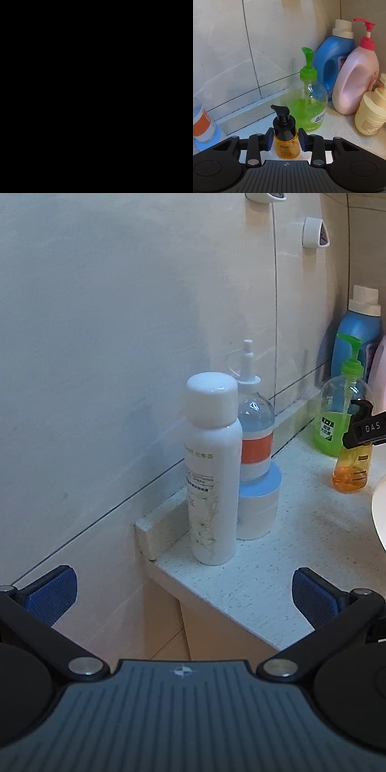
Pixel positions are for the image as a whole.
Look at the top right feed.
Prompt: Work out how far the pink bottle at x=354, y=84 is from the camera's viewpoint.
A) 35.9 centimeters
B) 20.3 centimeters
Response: B

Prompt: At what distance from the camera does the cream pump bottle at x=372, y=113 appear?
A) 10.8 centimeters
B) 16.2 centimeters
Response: B

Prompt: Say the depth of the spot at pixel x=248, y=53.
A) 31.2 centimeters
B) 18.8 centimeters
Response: B

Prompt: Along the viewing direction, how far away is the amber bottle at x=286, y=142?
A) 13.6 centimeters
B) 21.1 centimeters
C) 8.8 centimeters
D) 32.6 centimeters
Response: A

